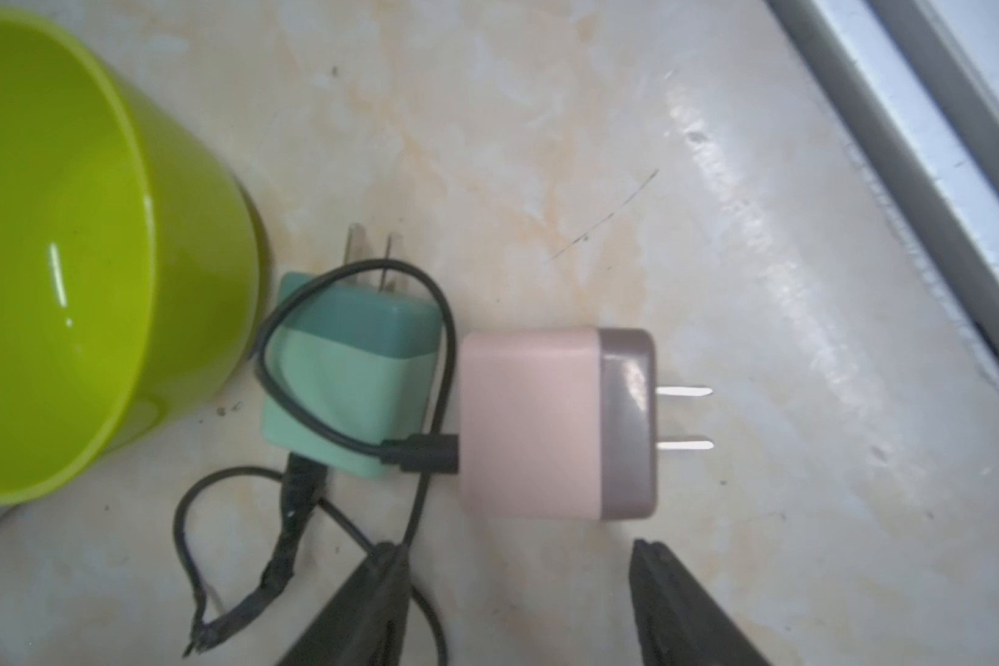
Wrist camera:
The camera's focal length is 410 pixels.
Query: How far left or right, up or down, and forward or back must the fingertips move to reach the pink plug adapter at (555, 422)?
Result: To get to the pink plug adapter at (555, 422): 11 millimeters to the right, 27 millimeters up and 10 millimeters forward.
